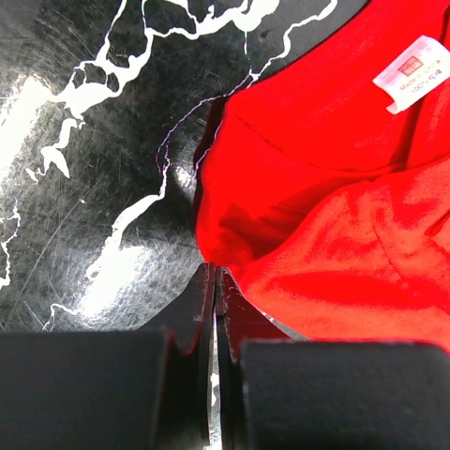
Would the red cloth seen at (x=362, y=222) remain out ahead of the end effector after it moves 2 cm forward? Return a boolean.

true

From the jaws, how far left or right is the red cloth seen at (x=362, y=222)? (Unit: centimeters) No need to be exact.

right by 7 cm

